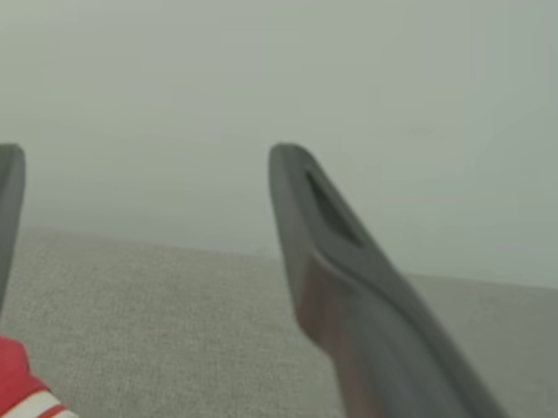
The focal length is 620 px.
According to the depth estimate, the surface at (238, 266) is 0.490 m from the camera.
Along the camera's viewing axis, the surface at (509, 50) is 0.614 m out.
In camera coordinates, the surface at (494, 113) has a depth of 0.640 m.
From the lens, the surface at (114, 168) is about 0.651 m away.
